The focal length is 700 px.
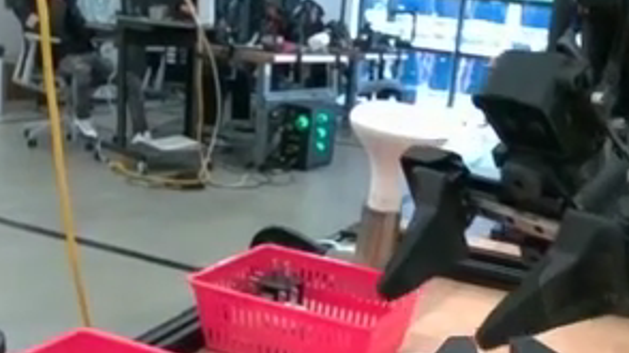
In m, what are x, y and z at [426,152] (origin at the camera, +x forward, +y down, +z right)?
(0.409, -0.014, 0.067)

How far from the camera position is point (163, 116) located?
4.700m

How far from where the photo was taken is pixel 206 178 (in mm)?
4395

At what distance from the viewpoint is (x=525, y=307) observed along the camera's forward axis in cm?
30.3

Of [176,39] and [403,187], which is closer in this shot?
[403,187]

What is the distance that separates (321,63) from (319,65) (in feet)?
0.136

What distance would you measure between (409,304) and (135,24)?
12.987 ft

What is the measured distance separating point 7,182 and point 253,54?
152.9 cm

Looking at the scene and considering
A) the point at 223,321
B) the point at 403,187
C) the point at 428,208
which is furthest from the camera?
the point at 403,187

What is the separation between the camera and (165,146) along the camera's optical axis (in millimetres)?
4281

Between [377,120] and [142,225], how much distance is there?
2968mm

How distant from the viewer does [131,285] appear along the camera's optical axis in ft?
8.997

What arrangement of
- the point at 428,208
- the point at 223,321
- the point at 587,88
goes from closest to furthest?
the point at 587,88 < the point at 428,208 < the point at 223,321

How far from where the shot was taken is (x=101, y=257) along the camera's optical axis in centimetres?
301.1

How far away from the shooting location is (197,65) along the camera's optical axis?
170.62 inches

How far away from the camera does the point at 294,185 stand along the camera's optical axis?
14.902 feet

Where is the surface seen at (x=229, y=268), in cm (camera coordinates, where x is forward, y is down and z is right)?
(55.3, 7.3, -6.4)

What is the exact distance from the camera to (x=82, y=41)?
179.76 inches

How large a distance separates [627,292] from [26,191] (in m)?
3.882

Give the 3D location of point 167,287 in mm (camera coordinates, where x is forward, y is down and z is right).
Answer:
(2739, 431, -547)

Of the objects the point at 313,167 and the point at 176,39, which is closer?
the point at 176,39

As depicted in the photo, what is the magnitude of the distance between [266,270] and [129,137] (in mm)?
3954
